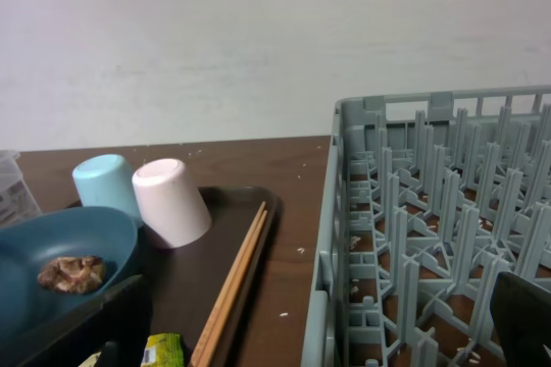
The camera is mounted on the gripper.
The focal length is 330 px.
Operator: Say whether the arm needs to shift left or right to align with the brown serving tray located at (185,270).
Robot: Left.
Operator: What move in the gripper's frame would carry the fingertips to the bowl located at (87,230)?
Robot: 26.7 cm left / 13.1 cm down / 23.9 cm forward.
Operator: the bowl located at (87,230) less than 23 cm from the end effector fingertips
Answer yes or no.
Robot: No.
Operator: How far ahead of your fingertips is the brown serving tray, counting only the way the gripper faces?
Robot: ~20.0 cm.
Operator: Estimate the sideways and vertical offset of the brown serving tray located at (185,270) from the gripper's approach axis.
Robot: 14.5 cm left / 15.4 cm down.
